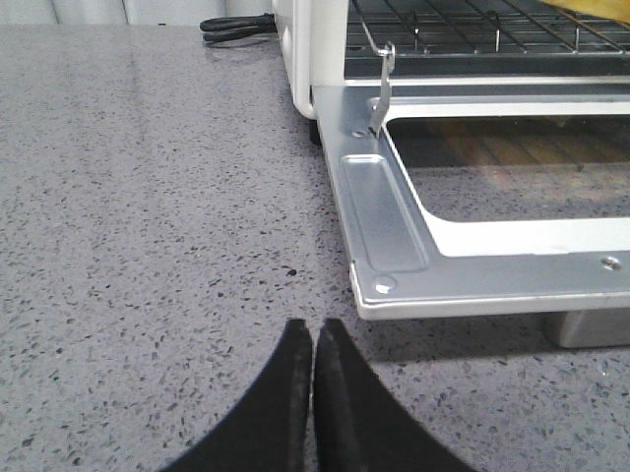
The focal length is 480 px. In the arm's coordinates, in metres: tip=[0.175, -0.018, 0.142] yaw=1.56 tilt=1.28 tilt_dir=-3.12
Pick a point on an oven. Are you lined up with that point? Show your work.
Oven: pixel (473, 117)
Going straight down, the gripper lands at: (324, 447)
Offset right in the image: about 0.082 m
Offset up in the image: about 0.159 m
Image right, in the arm's axes = (cos(yaw), sin(yaw)) = (cos(1.56), sin(1.56)) = (0.011, 1.000)
Image up, in the arm's axes = (-sin(yaw), cos(yaw)) = (-1.000, 0.011)
Move = offset right * image right + offset up * image up = 0.082 * (0.011, 1.000) + 0.159 * (-1.000, 0.011) = (-0.158, 0.084) m
New position = tip + move = (0.175, -0.018) + (-0.158, 0.084) = (0.017, 0.066) m
Distance to move = sqrt((-0.158)^2 + 0.084^2) = 0.179 m
Lined up (within 0.02 m)? 0.179 >= 0.02, so no
